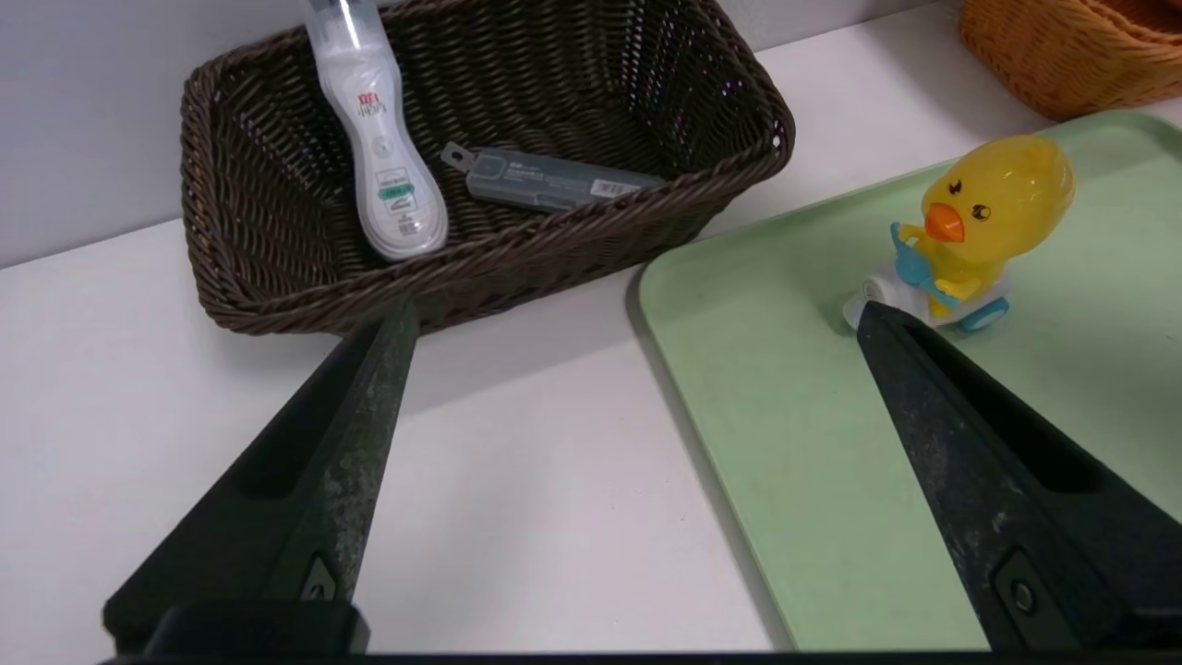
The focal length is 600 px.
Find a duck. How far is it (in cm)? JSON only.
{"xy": [995, 206], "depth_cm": 25.4}
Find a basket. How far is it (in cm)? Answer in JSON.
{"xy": [621, 84], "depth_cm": 42.2}
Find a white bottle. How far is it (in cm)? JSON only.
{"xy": [400, 201], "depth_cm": 34.1}
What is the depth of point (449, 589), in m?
0.294
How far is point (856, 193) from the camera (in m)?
0.384
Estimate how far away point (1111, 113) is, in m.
0.400
